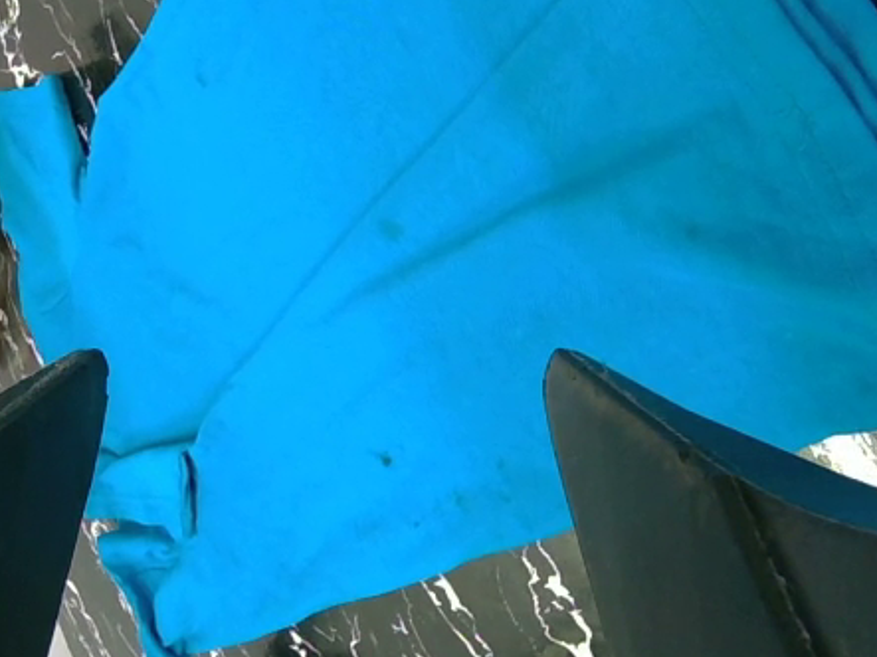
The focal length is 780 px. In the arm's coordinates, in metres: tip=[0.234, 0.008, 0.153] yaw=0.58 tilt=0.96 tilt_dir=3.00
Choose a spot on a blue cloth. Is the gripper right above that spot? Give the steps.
Blue cloth: at (503, 80)
Where the gripper would land: (658, 231)
Gap right in the image ≈ -0.058 m
Gap up in the image ≈ 0.043 m
Image right, in the arm's axes = (cos(yaw), sin(yaw)) = (cos(0.58), sin(0.58)) = (0.836, 0.548)
Image up, in the arm's axes = (-sin(yaw), cos(yaw)) = (-0.548, 0.836)
Move = gap right * image right + gap up * image up = -0.058 * (0.836, 0.548) + 0.043 * (-0.548, 0.836) = (-0.072, 0.004) m
Target = tip + move = (0.234, 0.008) + (-0.072, 0.004) = (0.162, 0.012) m
Distance to move = sqrt((-0.072)^2 + 0.004^2) = 0.072 m
Lined up (within 0.02 m)? 0.072 >= 0.02, so no
